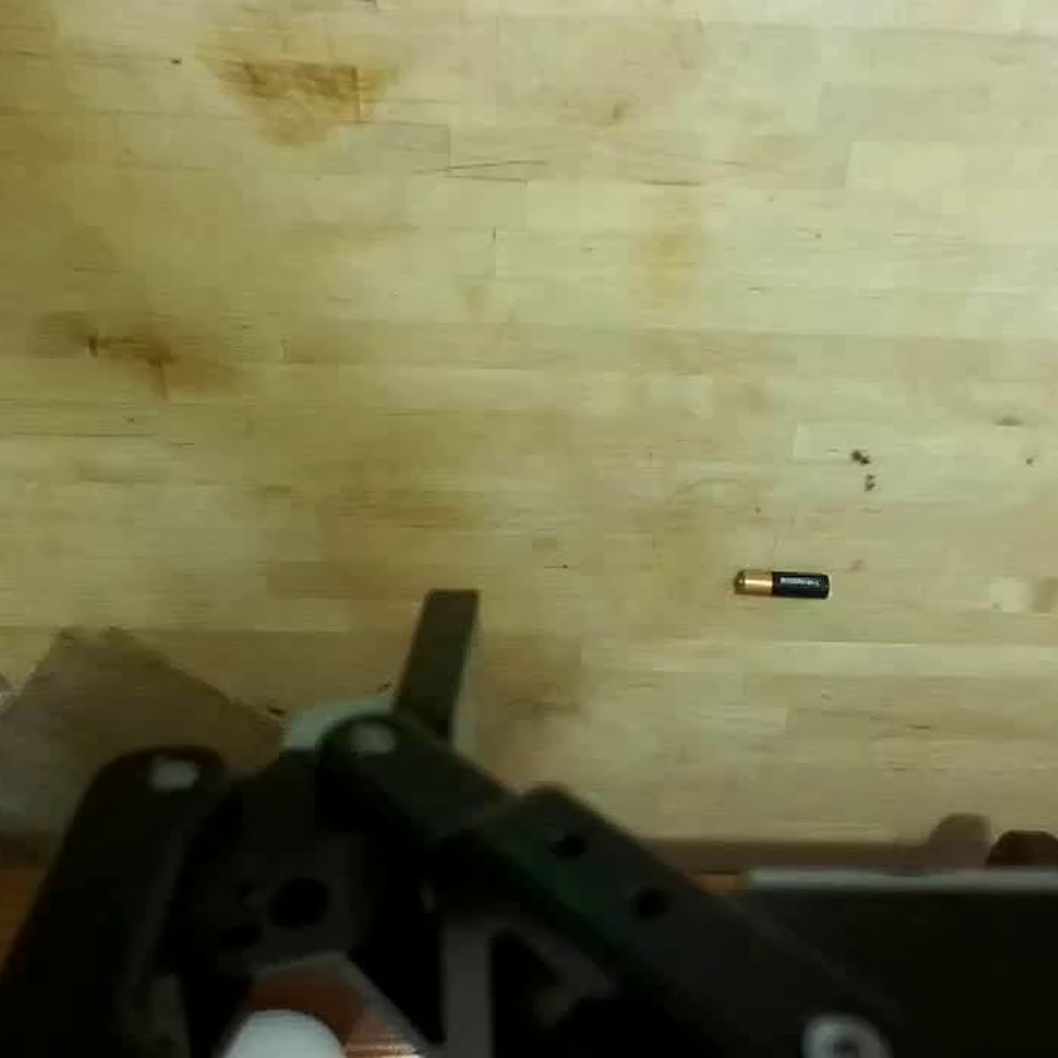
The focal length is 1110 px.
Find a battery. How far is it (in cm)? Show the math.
Location: (784, 582)
Opposite edges: (733, 582), (830, 587)
Size in pixels = sqrt((830 - 733)**2 + (587 - 582)**2) = 97 px
True size ~ 5.4 cm
Distance from the camera = focal length * true size / size in pixels = 1110 * 5.4 / 97 = 61.8 cm
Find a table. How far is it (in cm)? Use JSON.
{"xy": [573, 350], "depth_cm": 55.2}
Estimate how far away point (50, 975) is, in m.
0.083
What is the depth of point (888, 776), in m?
0.700
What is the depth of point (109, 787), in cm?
10.6
